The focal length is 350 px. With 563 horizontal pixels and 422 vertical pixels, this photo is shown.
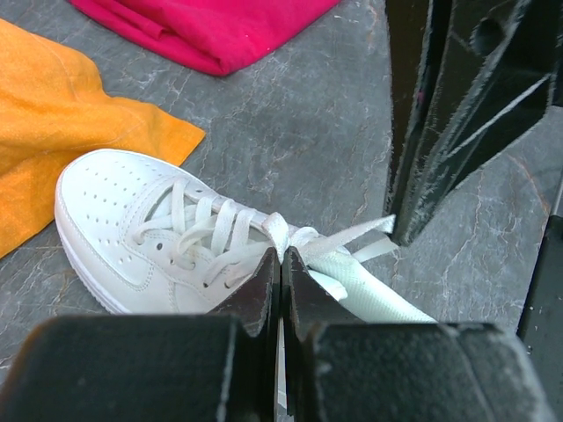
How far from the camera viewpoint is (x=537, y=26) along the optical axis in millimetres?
108

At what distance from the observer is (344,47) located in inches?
16.09

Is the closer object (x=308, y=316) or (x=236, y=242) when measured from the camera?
(x=308, y=316)

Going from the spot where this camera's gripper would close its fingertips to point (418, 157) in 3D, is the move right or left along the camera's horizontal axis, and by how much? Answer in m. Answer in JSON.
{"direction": "right", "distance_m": 0.049}

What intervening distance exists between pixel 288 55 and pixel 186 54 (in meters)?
0.111

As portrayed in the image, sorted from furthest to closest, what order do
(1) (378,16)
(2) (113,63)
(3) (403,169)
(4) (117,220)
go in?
(1) (378,16), (2) (113,63), (4) (117,220), (3) (403,169)

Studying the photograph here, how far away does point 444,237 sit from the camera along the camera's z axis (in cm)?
31.7

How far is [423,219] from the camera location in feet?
0.447

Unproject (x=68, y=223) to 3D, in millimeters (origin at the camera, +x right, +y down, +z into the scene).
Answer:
(-137, 7, 214)

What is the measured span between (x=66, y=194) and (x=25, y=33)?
118 millimetres

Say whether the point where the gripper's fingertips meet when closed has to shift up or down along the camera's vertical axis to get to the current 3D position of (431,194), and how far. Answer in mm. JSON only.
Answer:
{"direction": "up", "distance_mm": 25}

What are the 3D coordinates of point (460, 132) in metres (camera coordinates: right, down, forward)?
(0.063, -0.029, 0.123)

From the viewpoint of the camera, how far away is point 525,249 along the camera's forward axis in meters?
0.330

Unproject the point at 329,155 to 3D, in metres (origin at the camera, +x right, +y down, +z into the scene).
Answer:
(0.041, -0.055, 0.332)

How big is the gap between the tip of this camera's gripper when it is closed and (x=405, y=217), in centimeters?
5.3

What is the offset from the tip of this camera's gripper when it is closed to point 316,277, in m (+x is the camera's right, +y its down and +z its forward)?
(0.016, 0.013, 0.016)

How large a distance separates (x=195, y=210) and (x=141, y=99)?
7.26 inches

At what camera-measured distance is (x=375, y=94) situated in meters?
0.383

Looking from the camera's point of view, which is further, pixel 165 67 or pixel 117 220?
pixel 165 67

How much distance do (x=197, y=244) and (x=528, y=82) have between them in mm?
156

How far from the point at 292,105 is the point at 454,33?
10.21 inches

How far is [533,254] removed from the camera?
1.080ft

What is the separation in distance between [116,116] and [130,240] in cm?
10.9

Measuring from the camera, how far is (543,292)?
31.1 cm

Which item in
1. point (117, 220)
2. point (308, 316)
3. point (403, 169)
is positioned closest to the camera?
point (308, 316)

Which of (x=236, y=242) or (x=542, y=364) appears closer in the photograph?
(x=236, y=242)

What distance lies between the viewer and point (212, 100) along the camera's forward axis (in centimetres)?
33.3
